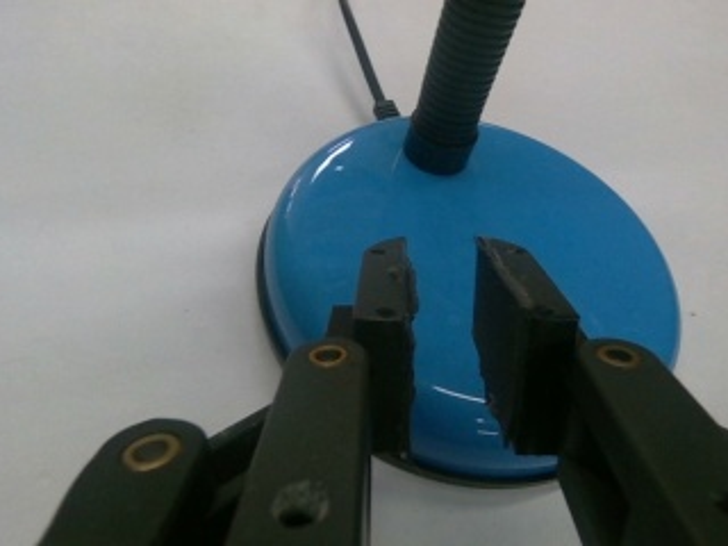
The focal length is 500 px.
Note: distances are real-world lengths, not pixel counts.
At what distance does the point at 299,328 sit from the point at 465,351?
0.045 meters

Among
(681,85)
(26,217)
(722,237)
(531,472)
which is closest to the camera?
(531,472)

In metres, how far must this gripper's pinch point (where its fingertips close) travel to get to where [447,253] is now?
0.041

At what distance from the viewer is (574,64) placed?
296 millimetres

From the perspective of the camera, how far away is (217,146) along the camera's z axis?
0.204m

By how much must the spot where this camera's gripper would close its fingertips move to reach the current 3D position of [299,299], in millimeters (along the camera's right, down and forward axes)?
(-34, 5, 28)

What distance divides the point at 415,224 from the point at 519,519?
0.090m

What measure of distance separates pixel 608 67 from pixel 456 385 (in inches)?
10.61

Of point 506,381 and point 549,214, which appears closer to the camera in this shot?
point 506,381

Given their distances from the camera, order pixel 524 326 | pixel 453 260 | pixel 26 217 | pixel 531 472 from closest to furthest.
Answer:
pixel 524 326 → pixel 531 472 → pixel 453 260 → pixel 26 217

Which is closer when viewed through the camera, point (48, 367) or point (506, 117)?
point (48, 367)

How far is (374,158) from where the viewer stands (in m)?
0.174

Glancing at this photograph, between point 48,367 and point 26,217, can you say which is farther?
point 26,217

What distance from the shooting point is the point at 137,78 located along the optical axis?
0.739 feet

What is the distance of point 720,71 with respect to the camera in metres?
0.323

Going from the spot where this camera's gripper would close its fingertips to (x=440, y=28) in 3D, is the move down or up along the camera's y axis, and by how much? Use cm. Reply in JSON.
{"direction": "up", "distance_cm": 7.5}

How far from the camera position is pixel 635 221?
0.564 feet

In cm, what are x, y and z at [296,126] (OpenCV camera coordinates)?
(-2.9, -6.5, 22.0)

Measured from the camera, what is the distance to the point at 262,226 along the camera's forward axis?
182mm

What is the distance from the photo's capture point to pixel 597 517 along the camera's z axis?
0.066 metres

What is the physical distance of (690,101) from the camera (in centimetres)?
29.0

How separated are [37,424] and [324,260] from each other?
0.279 feet

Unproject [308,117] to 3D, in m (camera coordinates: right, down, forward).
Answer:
(-0.025, -0.070, 0.225)

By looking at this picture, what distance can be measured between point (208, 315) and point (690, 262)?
19.4 centimetres

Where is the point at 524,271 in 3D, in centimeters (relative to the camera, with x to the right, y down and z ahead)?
(2.9, 0.0, 8.9)

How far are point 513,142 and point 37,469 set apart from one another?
18.3 centimetres

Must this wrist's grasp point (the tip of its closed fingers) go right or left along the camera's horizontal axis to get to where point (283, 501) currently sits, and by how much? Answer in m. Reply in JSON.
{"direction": "left", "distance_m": 0.024}
